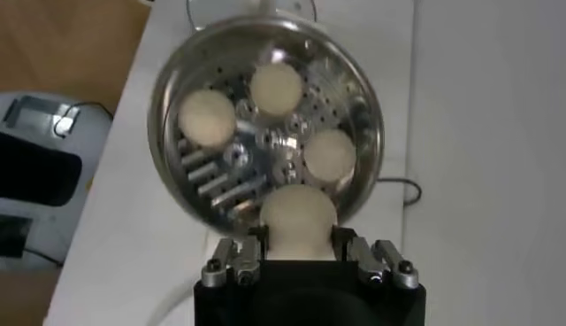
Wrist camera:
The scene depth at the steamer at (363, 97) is 39.6cm.
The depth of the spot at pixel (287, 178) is 41.6cm.
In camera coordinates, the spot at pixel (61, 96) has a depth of 100.7cm.
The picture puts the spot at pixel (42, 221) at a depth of 88.0cm.
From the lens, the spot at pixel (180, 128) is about 38.0cm away.
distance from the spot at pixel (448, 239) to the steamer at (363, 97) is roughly 28.9cm
